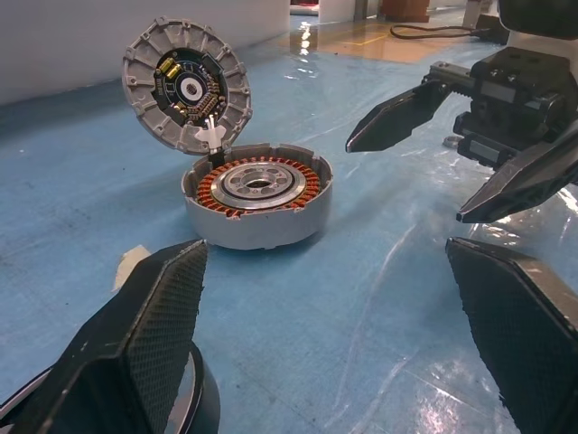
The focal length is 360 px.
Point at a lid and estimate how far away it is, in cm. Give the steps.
Position in the image: (183, 76)
Endpoints: (146, 129), (229, 46)
Apparent size = √((229 - 146)² + (129 - 46)²) = 117 px
Actual size ≈ 7.9 cm
Depth = focal length · actual size / apparent size = 360 · 7.9 / 117 = 24.3 cm
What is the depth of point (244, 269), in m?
0.195
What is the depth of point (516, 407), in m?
0.073
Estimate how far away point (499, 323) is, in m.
0.078
